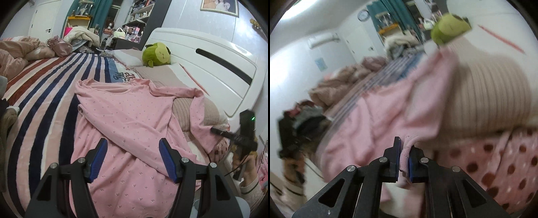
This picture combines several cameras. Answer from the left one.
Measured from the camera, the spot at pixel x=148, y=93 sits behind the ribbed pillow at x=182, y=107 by 9.2 centimetres.
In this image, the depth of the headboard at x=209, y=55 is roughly 54.1 centimetres.
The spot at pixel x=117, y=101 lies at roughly 35.3 centimetres from the camera.
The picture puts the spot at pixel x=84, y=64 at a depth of 64.1 centimetres.
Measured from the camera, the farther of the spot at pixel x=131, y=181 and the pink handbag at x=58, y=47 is the pink handbag at x=58, y=47.
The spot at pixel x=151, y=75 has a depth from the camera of 59.6 centimetres.
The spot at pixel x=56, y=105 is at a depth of 25.2 centimetres.
